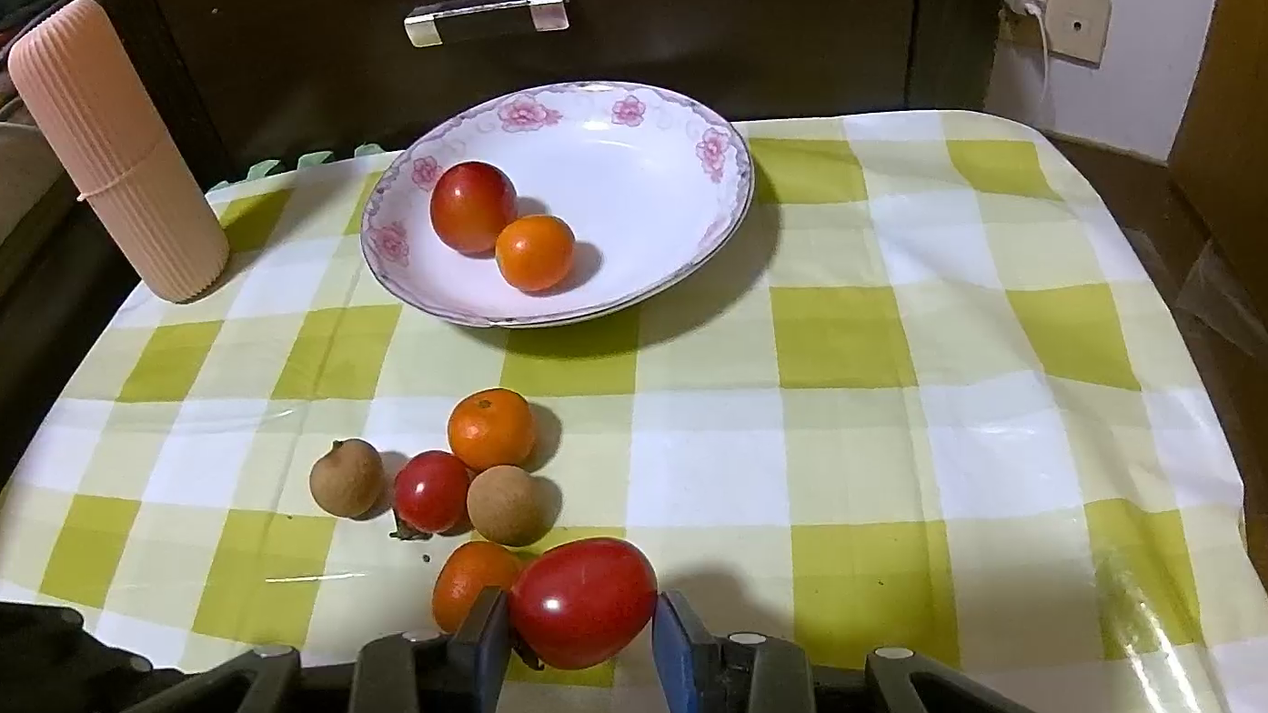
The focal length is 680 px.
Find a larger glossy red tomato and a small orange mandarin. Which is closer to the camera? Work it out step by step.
Larger glossy red tomato: at (582, 604), depth ≈ 13.8 cm
Small orange mandarin: at (537, 254), depth ≈ 27.9 cm
Compare the depths: 13.8 < 27.9
Answer: larger glossy red tomato
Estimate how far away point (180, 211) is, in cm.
31.4
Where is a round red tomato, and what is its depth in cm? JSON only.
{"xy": [473, 205], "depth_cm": 29.3}
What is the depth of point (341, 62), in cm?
35.6
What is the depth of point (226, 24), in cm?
33.2
